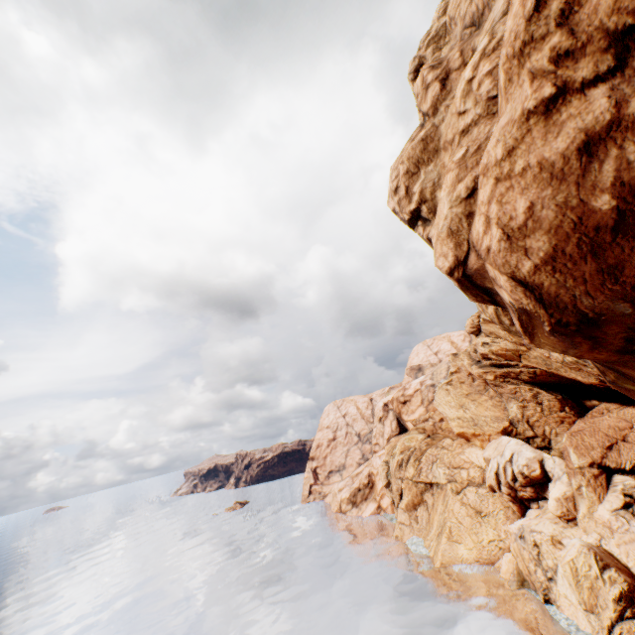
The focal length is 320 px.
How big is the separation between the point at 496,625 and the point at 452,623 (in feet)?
13.5

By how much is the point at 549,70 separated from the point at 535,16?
34.9 inches

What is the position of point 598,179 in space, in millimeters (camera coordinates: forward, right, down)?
(4488, 3976, -1957)

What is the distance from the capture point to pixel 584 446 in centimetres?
3259

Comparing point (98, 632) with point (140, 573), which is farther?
point (140, 573)

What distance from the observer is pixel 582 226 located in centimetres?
471

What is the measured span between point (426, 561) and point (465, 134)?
56247 mm

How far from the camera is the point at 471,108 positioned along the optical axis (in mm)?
7273

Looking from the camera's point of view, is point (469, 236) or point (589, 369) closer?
point (469, 236)

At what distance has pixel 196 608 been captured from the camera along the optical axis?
155 ft

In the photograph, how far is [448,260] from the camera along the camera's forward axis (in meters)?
7.39

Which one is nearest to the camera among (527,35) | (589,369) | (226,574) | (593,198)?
(593,198)

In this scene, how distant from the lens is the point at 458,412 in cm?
5769

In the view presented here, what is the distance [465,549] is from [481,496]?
784cm

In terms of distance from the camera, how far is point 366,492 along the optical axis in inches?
2987

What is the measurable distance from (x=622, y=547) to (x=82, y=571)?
10757 cm

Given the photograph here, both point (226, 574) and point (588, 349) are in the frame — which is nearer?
point (588, 349)

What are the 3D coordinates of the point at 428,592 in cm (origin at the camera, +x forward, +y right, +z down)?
(3831, 1335, 3322)

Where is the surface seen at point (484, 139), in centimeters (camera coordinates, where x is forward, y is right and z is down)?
(666, 350, -373)

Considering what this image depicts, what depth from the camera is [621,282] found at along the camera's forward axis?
4.59 m

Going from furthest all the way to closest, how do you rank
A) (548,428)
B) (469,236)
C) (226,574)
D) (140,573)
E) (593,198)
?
(140,573) → (226,574) → (548,428) → (469,236) → (593,198)

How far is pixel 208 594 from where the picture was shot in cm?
5097

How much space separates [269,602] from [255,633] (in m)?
6.39
